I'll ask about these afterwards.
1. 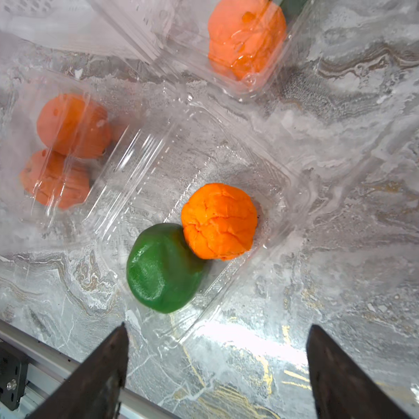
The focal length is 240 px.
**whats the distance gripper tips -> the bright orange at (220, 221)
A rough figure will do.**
10 cm

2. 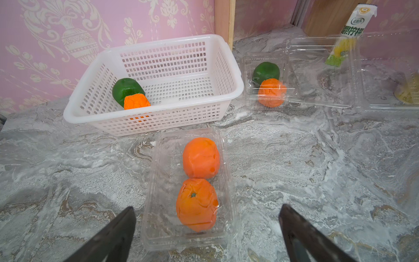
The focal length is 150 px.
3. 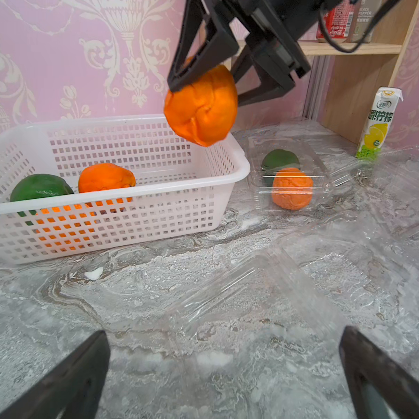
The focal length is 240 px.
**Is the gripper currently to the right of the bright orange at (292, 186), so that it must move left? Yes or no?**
no

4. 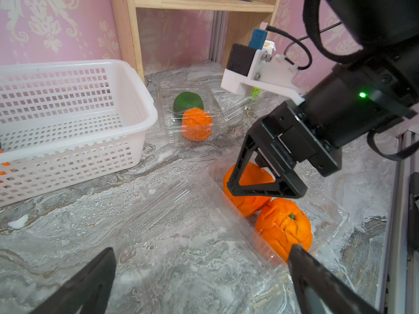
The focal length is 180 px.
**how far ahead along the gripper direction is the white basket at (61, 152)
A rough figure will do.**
13 cm

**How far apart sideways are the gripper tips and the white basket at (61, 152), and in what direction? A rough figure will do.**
left by 17 cm

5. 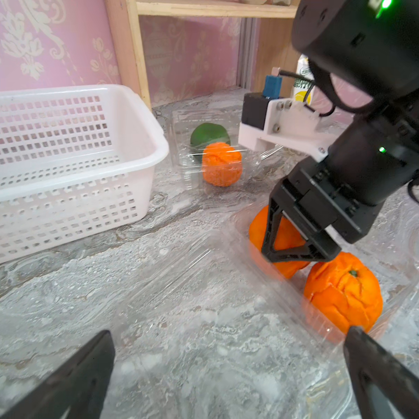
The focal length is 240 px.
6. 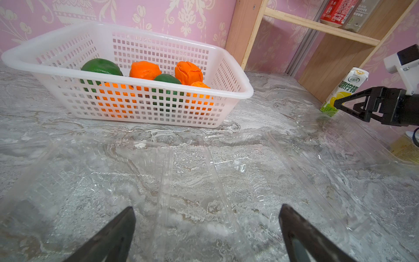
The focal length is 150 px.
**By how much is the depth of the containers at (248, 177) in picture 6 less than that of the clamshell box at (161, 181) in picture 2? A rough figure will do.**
4 cm

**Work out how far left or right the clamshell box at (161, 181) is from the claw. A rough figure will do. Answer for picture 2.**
left by 9 cm

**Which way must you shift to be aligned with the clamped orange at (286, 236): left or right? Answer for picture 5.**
right

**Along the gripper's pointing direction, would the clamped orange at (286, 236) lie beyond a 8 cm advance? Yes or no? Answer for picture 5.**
yes

